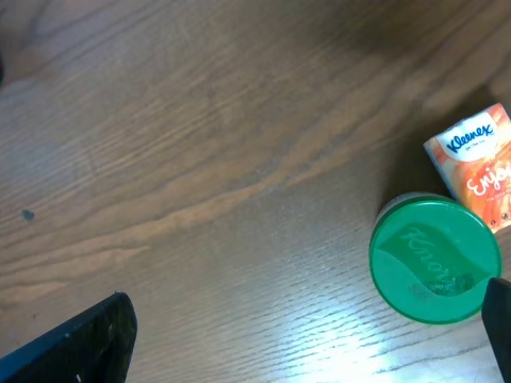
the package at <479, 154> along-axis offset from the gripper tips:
135 mm
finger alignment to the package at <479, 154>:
Right by 112 mm, up by 2 mm
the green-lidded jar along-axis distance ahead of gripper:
76 mm
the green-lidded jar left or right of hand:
Right
